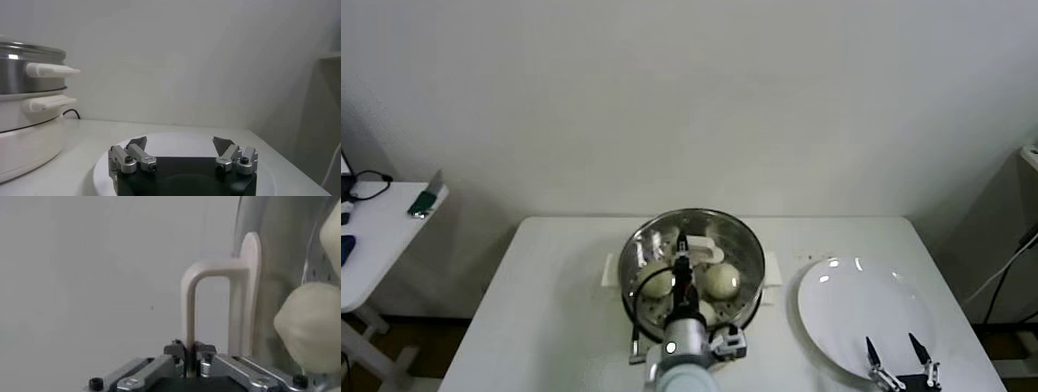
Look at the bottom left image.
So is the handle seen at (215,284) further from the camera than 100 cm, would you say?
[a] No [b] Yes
a
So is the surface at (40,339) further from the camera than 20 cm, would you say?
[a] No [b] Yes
b
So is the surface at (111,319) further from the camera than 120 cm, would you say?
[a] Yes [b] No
b
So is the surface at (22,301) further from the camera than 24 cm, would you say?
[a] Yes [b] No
a
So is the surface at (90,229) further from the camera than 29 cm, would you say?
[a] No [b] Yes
b
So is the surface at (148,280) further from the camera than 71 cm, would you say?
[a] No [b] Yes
a
